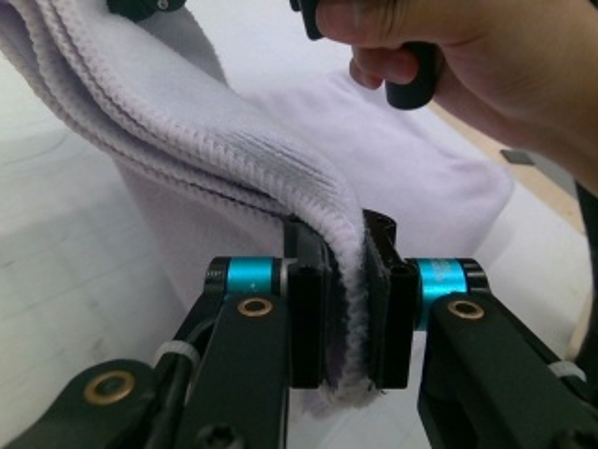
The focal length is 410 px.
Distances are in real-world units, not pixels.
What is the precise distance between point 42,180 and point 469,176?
314mm

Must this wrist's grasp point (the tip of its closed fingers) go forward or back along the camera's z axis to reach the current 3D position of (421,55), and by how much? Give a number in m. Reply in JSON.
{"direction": "forward", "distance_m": 0.058}

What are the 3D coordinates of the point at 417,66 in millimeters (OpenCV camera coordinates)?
(51, -68, 174)

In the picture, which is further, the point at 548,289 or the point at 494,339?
the point at 548,289

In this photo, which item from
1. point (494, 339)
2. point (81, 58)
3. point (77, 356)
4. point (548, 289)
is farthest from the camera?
point (548, 289)

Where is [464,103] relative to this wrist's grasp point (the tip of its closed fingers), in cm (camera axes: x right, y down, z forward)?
(6.5, -6.1, 6.7)

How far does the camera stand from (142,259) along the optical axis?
0.648 feet

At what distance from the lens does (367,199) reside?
0.956 ft

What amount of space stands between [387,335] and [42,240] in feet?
0.565

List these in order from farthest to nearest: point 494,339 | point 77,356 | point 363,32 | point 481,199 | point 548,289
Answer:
point 481,199 > point 548,289 > point 77,356 > point 363,32 > point 494,339

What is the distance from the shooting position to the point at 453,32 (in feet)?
0.435

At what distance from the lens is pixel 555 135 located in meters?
0.157

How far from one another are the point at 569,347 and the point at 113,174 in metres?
0.306

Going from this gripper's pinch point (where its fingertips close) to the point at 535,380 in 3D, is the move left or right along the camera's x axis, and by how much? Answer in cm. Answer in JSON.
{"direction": "right", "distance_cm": 2.3}

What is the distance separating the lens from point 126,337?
0.171 meters

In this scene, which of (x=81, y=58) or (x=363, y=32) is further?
(x=363, y=32)

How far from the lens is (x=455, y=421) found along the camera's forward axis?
0.068 m

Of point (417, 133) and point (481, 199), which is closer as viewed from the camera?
point (481, 199)

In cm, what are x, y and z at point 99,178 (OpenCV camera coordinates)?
(-10.8, -2.5, 21.9)

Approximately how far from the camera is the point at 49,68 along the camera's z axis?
0.100 meters

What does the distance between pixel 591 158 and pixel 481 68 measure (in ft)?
0.192

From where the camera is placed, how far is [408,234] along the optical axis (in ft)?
0.923

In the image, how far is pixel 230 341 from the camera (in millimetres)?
61

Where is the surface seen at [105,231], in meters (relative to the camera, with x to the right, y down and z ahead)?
(-0.096, 0.003, 0.200)

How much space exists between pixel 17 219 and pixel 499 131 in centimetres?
22.3

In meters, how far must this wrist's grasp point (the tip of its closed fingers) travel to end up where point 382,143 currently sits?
0.256

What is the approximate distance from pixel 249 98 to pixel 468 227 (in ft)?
0.645
